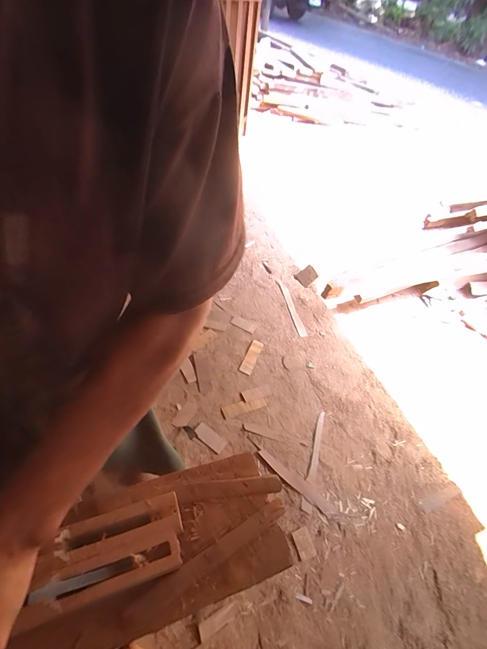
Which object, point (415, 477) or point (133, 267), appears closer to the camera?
point (133, 267)

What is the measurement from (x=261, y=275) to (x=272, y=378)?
0.675 metres

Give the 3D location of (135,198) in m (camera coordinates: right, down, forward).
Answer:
(-0.065, -0.076, 0.194)

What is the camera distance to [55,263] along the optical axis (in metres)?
0.190

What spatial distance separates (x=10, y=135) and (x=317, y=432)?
1.331 meters

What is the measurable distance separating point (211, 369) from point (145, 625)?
1.085 metres

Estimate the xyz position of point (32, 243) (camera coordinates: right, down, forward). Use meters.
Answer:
(-0.114, -0.044, 0.172)

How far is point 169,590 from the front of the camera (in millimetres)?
374

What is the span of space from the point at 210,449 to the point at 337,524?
1.623 ft

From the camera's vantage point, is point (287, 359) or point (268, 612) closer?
point (268, 612)

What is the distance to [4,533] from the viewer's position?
23.4 cm

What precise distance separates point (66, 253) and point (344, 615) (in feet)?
3.849

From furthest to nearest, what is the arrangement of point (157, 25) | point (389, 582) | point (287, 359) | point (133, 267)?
1. point (287, 359)
2. point (389, 582)
3. point (133, 267)
4. point (157, 25)

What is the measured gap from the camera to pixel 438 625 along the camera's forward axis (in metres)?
0.895

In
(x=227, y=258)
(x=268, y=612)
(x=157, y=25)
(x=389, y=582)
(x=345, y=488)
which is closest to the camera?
(x=157, y=25)

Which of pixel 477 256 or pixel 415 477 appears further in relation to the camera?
pixel 477 256

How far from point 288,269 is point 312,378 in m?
0.751

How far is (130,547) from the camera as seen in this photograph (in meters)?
0.335

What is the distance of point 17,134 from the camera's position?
137 millimetres

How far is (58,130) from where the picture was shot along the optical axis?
5.81 inches

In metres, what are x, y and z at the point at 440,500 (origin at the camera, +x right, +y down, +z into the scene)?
(0.672, 0.602, 1.092)

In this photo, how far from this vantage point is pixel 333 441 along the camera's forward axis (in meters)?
1.278

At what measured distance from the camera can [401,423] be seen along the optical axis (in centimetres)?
129.4
